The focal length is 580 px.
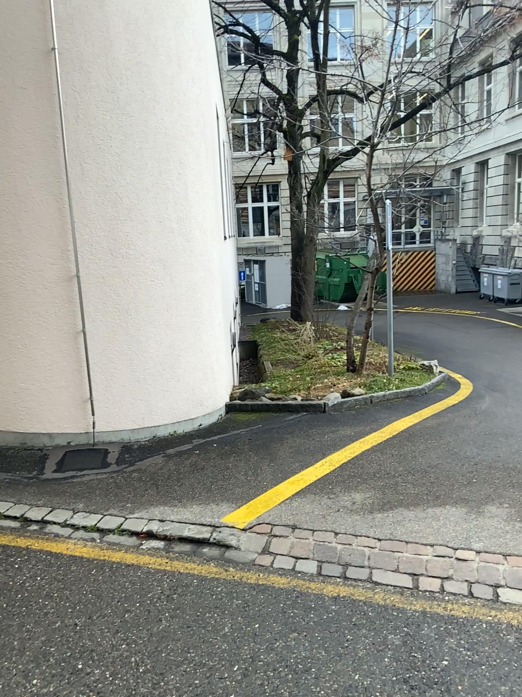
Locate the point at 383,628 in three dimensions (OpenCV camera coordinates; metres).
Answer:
(0.50, 1.16, 2.33)

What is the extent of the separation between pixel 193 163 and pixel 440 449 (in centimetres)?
299

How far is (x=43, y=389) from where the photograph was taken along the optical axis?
4262 millimetres

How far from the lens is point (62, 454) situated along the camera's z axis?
422 cm

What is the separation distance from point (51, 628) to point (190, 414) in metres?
2.61

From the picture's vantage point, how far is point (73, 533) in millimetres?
3133

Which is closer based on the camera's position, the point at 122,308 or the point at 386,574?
the point at 386,574

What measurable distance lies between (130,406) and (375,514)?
2140 millimetres

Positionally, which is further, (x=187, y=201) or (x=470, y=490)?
(x=187, y=201)

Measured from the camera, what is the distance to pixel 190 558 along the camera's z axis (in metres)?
2.88

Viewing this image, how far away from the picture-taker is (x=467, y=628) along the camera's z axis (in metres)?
2.33

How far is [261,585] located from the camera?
2635mm

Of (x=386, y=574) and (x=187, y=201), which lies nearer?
(x=386, y=574)

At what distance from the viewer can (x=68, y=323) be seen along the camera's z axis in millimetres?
4215

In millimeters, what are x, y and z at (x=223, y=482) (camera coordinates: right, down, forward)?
(-239, 911, 3740)

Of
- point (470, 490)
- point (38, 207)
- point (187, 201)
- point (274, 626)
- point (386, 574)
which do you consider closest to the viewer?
point (274, 626)

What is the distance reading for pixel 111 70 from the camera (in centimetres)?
409

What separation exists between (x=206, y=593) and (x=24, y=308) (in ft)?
8.26

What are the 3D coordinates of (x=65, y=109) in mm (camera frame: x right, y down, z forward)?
(-1334, -1588, 3967)

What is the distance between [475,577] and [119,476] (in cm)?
228

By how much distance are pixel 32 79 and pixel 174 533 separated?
309 cm

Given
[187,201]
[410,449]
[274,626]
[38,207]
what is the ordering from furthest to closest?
[187,201] > [410,449] > [38,207] > [274,626]

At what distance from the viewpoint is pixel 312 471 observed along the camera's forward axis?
3902 millimetres
